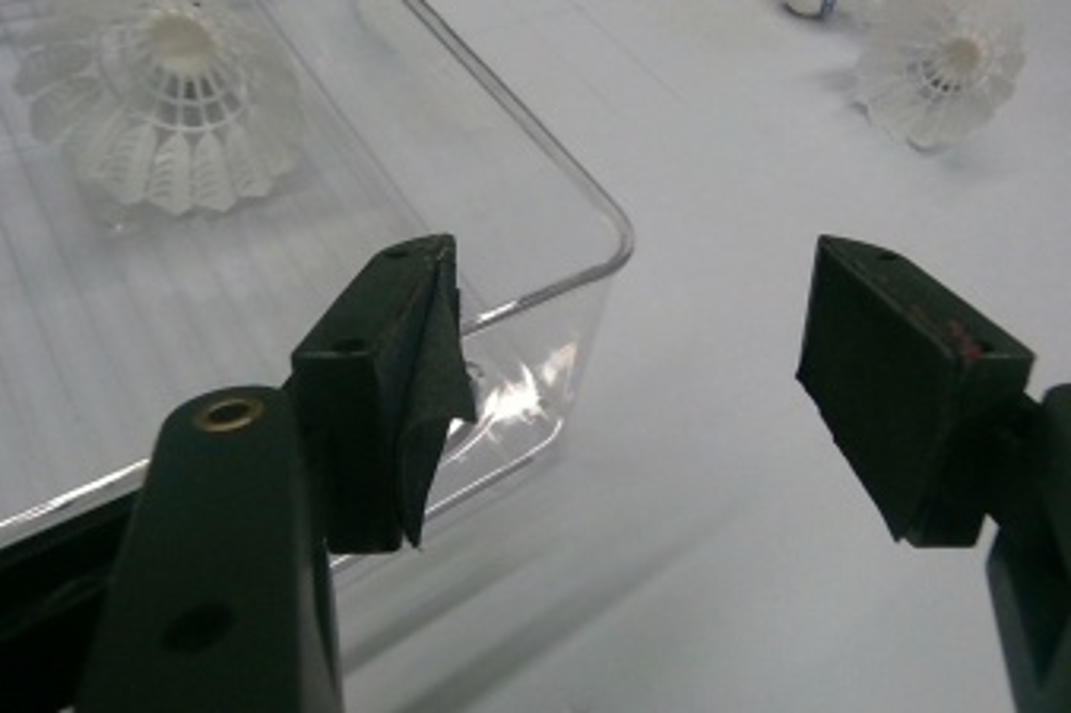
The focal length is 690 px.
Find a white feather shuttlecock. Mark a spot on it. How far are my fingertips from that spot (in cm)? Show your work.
Where the fingertips would meet: pixel (630, 303), depth ≈ 10.8 cm
White feather shuttlecock: pixel (942, 58), depth ≈ 29.1 cm
Ahead = object depth − fingertip depth = 29.1 − 10.8 = 18.3 cm
Right of the fingertips ≈ 14.1 cm
Down from the fingertips ≈ -11.3 cm
Total distance = √(ahead² + right² + down²) = √(18.3² + 14.1² + (-11.3)²) = 25.7 cm
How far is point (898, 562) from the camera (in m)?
0.18
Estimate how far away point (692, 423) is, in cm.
19.7
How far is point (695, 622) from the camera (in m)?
0.16
